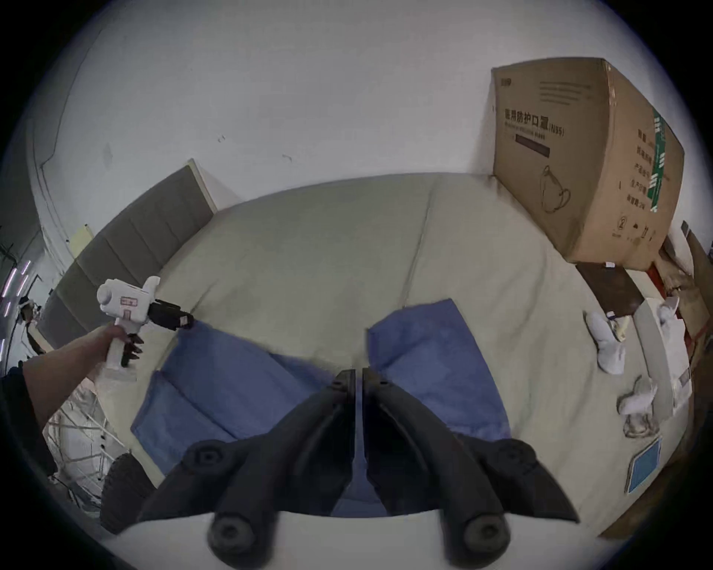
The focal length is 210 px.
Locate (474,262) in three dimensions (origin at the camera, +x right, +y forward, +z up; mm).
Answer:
(238, 382, 47)

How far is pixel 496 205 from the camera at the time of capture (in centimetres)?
53.1

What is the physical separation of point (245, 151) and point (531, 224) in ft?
4.00

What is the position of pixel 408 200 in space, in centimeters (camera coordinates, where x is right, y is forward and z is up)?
(16.2, 61.3, 26.5)

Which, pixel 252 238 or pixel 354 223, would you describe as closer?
pixel 354 223

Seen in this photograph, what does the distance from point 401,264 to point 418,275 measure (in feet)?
0.15

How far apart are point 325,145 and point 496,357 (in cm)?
95.6

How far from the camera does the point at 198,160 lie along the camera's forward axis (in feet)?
2.75

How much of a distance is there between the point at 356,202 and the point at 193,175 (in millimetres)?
1009

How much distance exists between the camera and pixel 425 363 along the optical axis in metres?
0.27

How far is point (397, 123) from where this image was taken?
68.0 centimetres

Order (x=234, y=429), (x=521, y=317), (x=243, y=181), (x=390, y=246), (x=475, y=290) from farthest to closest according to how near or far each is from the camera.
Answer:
1. (x=243, y=181)
2. (x=390, y=246)
3. (x=475, y=290)
4. (x=521, y=317)
5. (x=234, y=429)

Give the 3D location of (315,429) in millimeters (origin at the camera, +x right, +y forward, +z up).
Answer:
(-14, 61, -50)

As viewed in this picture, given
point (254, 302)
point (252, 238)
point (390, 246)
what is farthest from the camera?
point (252, 238)

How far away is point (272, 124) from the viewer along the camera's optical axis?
0.72 m

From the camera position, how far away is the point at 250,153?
2.701 feet

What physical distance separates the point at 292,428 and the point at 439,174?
948mm

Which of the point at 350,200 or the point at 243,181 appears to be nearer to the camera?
the point at 350,200

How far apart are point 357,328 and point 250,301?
9.87 inches

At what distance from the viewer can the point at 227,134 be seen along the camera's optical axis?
74.2 centimetres

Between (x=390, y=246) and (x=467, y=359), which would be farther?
(x=390, y=246)

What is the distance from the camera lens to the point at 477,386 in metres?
0.23

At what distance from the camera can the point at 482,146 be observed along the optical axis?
66.6 cm
